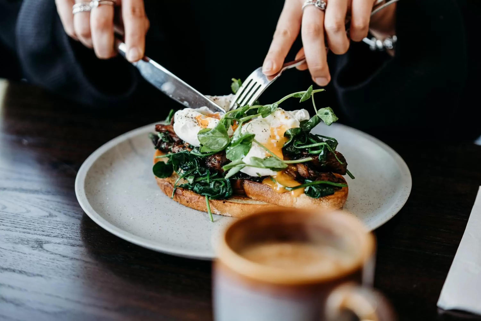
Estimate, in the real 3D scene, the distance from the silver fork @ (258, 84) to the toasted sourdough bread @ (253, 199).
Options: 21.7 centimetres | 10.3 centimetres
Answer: 10.3 centimetres
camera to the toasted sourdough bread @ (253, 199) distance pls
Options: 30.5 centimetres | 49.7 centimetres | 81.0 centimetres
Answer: 49.7 centimetres
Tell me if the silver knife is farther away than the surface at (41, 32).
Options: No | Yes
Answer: No
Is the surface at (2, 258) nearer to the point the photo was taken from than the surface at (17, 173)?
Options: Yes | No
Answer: Yes
